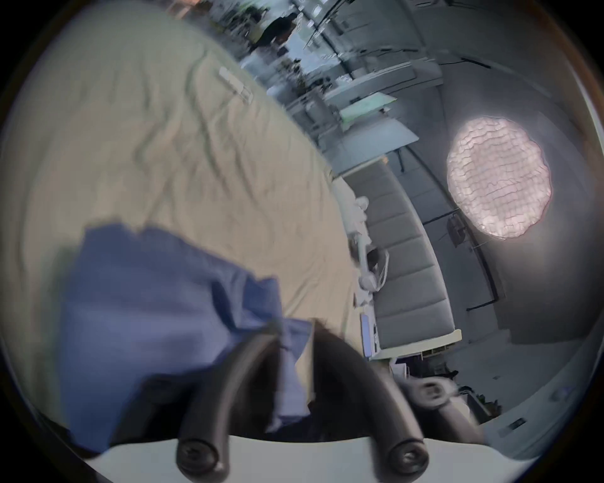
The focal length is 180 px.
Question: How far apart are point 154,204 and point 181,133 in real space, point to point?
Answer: About 0.130 m apart.

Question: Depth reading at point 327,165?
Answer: Approximately 1.025 m.

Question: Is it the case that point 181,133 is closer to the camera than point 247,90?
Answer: yep

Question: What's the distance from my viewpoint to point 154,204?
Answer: Looks like 0.136 m.

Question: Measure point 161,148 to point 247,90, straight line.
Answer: approx 0.491 m

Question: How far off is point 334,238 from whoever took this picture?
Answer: Approximately 0.595 m.

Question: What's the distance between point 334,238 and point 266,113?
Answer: Roughly 0.499 m in a straight line.

